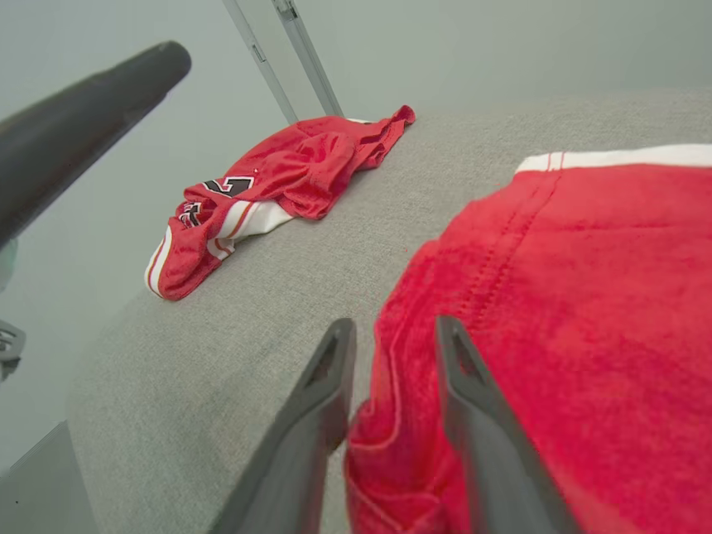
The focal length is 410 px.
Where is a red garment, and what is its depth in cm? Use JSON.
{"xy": [286, 180], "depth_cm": 37.4}
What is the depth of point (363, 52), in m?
0.860
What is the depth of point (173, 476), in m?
0.225
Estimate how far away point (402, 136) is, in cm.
42.6
